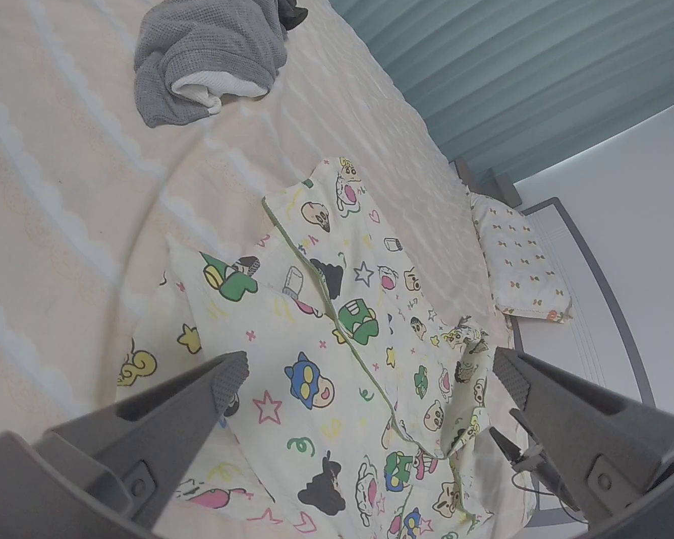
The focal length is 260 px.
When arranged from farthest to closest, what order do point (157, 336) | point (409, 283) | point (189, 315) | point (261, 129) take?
point (409, 283) > point (261, 129) > point (189, 315) > point (157, 336)

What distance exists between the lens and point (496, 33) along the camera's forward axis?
814mm

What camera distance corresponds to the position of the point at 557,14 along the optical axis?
2.006ft

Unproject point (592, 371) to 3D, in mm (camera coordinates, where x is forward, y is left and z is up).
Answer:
(650, -878, -410)

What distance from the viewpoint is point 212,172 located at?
0.717 ft

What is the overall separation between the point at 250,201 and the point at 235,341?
0.420ft

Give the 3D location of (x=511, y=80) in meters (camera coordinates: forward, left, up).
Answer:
(0.980, -0.938, 1.002)

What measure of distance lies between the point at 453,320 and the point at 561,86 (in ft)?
5.04

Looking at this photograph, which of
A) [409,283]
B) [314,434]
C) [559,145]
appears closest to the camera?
[314,434]

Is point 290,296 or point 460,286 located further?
point 460,286

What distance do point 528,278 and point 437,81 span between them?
1.12m

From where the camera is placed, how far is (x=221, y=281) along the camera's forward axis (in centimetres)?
18.3

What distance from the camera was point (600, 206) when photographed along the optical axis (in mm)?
902

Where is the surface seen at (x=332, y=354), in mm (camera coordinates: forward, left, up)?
(255, 5, -83)

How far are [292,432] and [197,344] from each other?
0.10 meters

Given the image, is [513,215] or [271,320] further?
[513,215]

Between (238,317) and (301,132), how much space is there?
27.5cm

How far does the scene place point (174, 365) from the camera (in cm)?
15.8

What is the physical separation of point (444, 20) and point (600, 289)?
1.46 metres

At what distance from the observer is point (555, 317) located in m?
0.83

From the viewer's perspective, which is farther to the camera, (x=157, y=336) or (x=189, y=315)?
(x=189, y=315)

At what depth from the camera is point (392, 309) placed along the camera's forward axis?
35.0cm

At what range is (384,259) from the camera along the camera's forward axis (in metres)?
0.38
